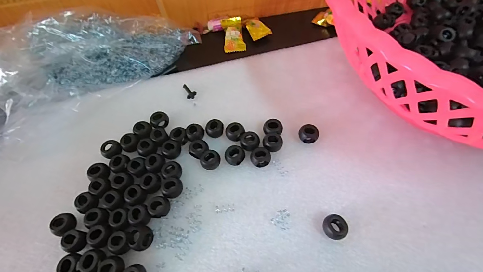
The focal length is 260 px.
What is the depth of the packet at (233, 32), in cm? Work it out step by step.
Endpoints: (231, 17), (235, 52)
Real size ≈ 4.6 cm
Size in the image = sqrt((235 - 231)^2 + (52 - 17)^2) = 35 px
Depth = focal length * real size / size in the image = 260 * 4.6 / 35 = 34.2 cm
